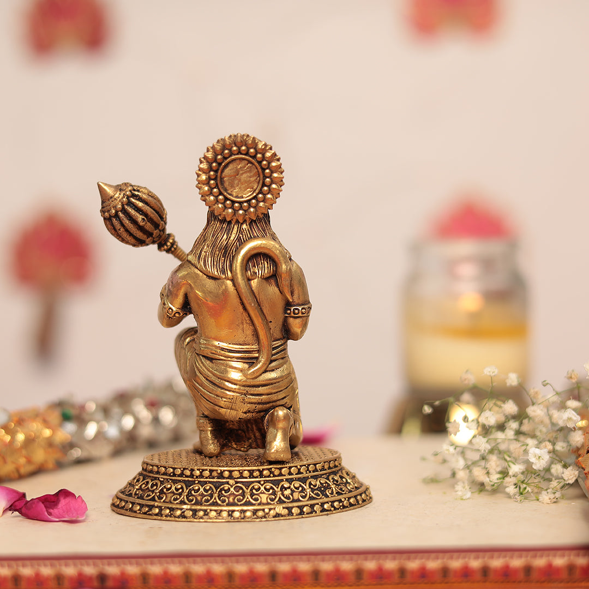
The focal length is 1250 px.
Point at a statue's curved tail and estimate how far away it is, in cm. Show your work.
Position in the image: (251, 299)
Edges: (257, 376), (260, 237)
Size in pixels = sqrt((260 - 257)^2 + (376 - 237)^2) = 139 px
True size: about 4.5 cm
Depth = focal length * true size / size in pixels = 1250 * 4.5 / 139 = 40.5 cm
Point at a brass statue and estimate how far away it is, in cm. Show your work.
Position in the image: (230, 343)
Edges: (207, 148), (254, 516)
Size in pixels = sqrt((254 - 207)^2 + (516 - 148)^2) = 371 px
True size: about 12.1 cm
Depth = focal length * true size / size in pixels = 1250 * 12.1 / 371 = 40.8 cm
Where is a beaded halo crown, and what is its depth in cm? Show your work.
Position in the image: (240, 178)
Edges: (223, 218), (255, 138)
Size in pixels = sqrt((255 - 223)^2 + (218 - 138)^2) = 86 px
True size: about 2.8 cm
Depth = focal length * true size / size in pixels = 1250 * 2.8 / 86 = 40.7 cm
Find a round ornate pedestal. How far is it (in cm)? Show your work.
Position in the image: (240, 486)
Edges: (118, 492), (365, 485)
Size in pixels = sqrt((365 - 118)^2 + (492 - 485)^2) = 247 px
True size: about 7.8 cm
Depth = focal length * true size / size in pixels = 1250 * 7.8 / 247 = 39.5 cm
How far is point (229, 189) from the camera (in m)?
0.410
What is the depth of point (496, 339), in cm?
61.3
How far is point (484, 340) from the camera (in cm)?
61.3
